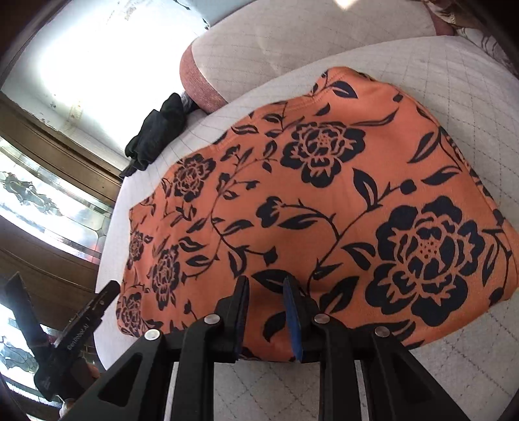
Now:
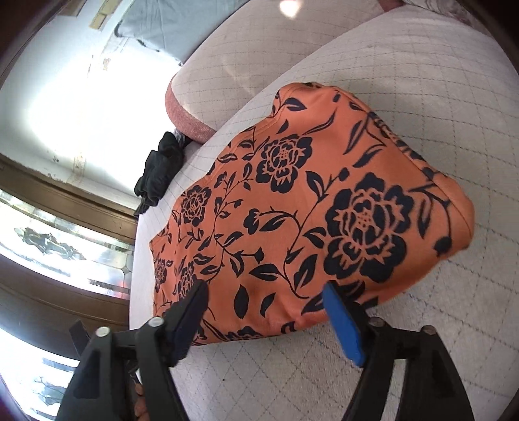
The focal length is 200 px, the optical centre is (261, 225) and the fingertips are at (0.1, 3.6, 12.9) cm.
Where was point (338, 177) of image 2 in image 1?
[400, 188]
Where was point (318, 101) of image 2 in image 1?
[374, 94]
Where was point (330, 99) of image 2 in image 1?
[389, 96]
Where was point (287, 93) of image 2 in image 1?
[338, 75]
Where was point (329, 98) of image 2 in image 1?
[388, 95]
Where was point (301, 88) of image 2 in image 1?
[353, 74]
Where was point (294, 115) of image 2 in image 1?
[339, 101]
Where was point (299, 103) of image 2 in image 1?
[349, 89]
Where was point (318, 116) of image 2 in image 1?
[372, 110]
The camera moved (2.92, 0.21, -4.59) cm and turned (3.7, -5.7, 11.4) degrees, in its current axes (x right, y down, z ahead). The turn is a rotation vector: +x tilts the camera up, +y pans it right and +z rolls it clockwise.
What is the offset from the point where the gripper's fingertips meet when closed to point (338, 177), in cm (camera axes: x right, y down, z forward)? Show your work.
In image 1: (400, 188)
Lens distortion: too large to triangulate
Depth by eye ≈ 13.7 cm
Right of the camera ≈ 5.7 cm
Down from the camera ≈ -3.6 cm
Offset = (right, down, depth) − fingertips = (5.7, -3.6, 13.7) − (0.1, 3.6, 12.9) = (5.6, -7.2, 0.8) cm
Between the fingers? no
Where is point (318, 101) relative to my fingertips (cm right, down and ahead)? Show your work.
In image 1: (374, 94)
Lens distortion: too large to triangulate
Depth by eye ≈ 16.7 cm
Right of the camera ≈ 5.7 cm
Down from the camera ≈ -12.5 cm
Offset = (right, down, depth) − fingertips = (5.7, -12.5, 16.7) − (0.1, 3.6, 12.9) = (5.6, -16.1, 3.8) cm
Between the fingers? no
